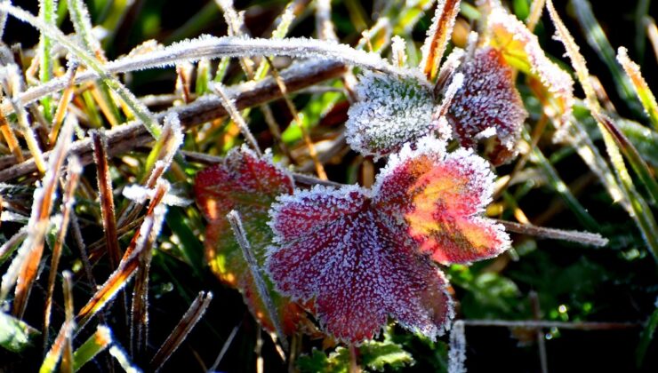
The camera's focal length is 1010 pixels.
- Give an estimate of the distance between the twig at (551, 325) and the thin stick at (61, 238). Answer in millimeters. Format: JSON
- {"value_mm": 107}
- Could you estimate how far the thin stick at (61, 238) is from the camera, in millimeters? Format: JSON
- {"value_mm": 190}
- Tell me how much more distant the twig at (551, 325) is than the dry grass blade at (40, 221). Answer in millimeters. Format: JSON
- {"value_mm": 43}
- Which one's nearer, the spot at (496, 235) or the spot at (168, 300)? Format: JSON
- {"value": "spot at (496, 235)"}
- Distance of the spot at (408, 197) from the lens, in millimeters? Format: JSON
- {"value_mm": 199}
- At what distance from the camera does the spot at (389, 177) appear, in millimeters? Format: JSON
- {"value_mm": 197}
